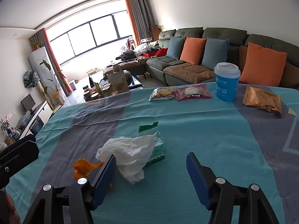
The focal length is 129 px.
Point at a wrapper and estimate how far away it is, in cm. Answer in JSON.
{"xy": [155, 144], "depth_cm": 17.3}
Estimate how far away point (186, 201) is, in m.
0.124
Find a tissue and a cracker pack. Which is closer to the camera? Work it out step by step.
Tissue: at (128, 153), depth ≈ 15.7 cm
Cracker pack: at (163, 94), depth ≈ 30.4 cm
Compare the depths: 15.7 < 30.4
Closer to the camera: tissue
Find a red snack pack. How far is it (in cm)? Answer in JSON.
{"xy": [192, 92], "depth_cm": 29.2}
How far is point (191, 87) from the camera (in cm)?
31.1
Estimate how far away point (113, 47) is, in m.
4.198
